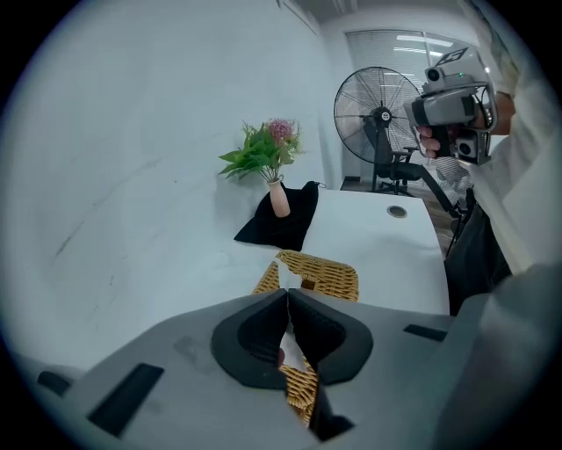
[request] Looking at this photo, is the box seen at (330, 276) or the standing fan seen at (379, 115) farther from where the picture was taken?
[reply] The standing fan
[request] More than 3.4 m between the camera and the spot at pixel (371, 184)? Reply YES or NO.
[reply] NO
